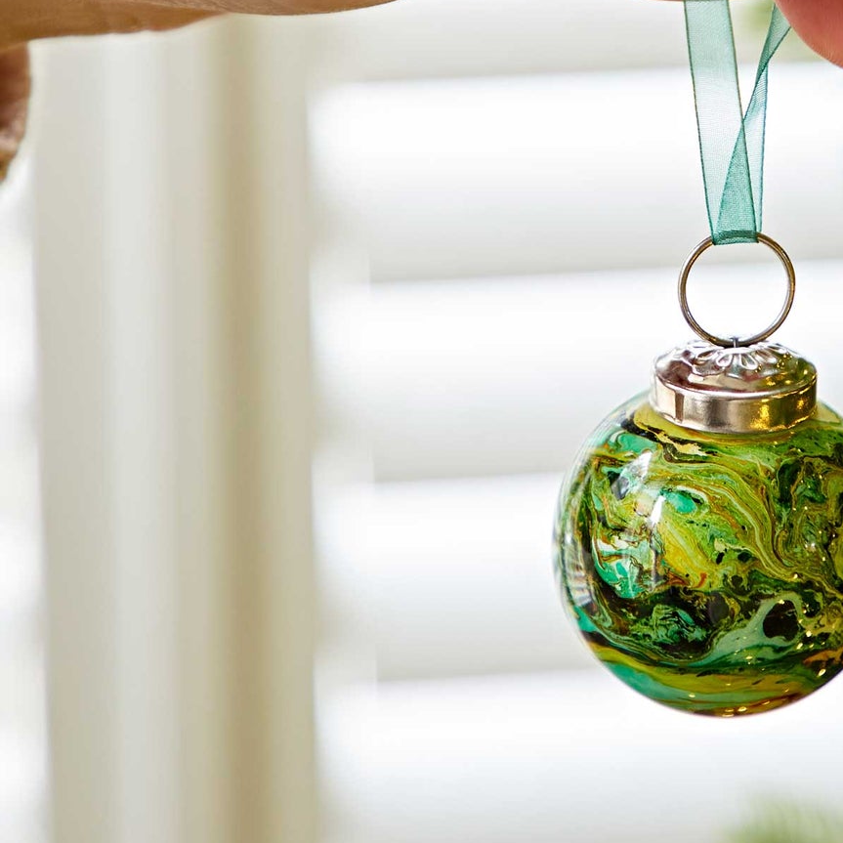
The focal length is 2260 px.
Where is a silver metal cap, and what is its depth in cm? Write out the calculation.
Location: (735, 387)
Endpoints: (653, 386), (818, 390)
Apparent size = sqrt((818 - 653)**2 + (390 - 386)**2) = 165 px
Physical size ~ 2.5 cm
Distance = focal length * physical size / apparent size = 2260 * 2.5 / 165 = 34.2 cm
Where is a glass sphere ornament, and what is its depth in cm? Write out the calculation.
Location: (725, 532)
Endpoints: (720, 715), (767, 240)
Apparent size = sqrt((767 - 720)**2 + (715 - 240)**2) = 477 px
Physical size ~ 7.1 cm
Distance = focal length * physical size / apparent size = 2260 * 7.1 / 477 = 33.6 cm
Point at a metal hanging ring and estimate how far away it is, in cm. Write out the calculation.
Location: (736, 340)
Endpoints: (682, 310), (793, 279)
Apparent size = sqrt((793 - 682)**2 + (310 - 279)**2) = 115 px
Physical size ~ 1.8 cm
Distance = focal length * physical size / apparent size = 2260 * 1.8 / 115 = 35.4 cm
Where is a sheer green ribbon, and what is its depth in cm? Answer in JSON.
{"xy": [716, 54], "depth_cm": 33.1}
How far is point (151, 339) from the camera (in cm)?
52.9
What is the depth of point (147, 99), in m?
0.520
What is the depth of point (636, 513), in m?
0.336
